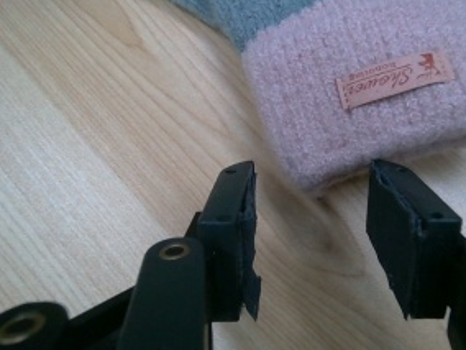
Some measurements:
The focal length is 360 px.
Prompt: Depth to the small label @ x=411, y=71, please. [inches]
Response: about 4 inches

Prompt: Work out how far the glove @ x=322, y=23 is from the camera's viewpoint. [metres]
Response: about 0.11 metres

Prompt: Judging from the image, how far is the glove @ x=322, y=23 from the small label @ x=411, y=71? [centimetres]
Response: about 3 centimetres

